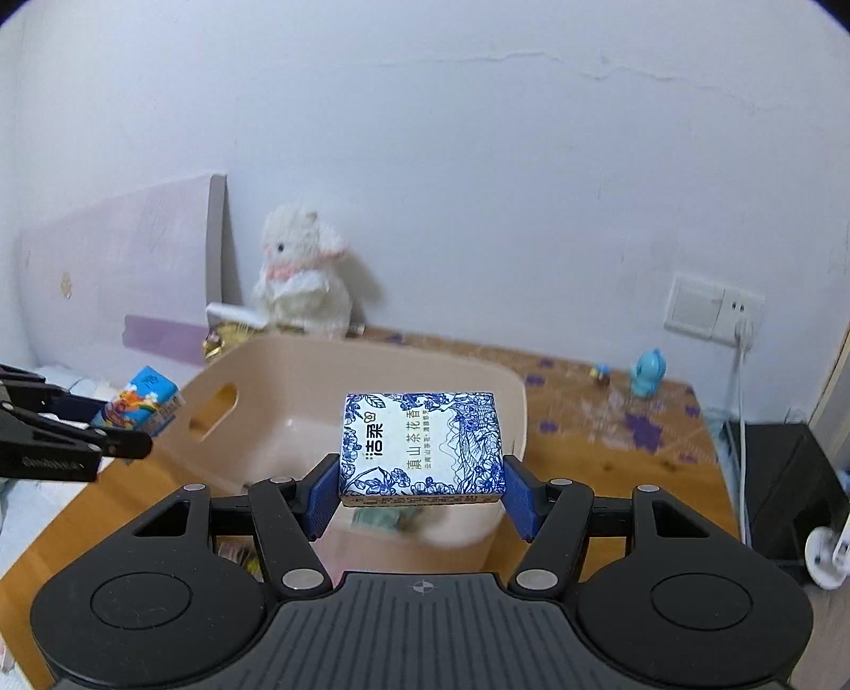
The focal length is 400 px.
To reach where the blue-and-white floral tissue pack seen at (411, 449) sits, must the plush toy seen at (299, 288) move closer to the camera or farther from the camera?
Closer
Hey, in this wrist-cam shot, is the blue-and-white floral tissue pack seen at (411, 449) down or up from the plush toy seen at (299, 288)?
Down
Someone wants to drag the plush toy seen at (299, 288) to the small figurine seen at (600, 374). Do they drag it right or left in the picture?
Right
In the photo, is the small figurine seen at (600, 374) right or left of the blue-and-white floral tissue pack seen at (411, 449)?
Right
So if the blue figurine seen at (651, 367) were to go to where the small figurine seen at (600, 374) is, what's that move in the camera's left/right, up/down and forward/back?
64 millimetres left, then 11 millimetres down, then 46 millimetres forward
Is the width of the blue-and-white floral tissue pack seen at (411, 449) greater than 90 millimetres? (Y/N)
N
